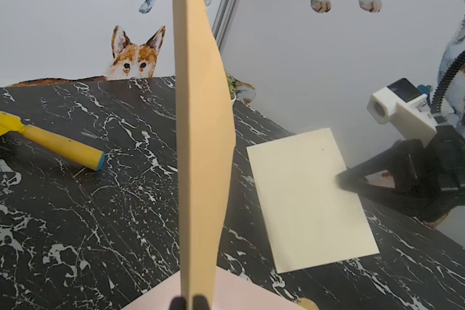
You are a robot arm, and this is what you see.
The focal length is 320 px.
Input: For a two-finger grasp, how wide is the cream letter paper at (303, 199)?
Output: 9.3 cm.
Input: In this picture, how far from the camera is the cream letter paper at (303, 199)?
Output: 35.2 cm.
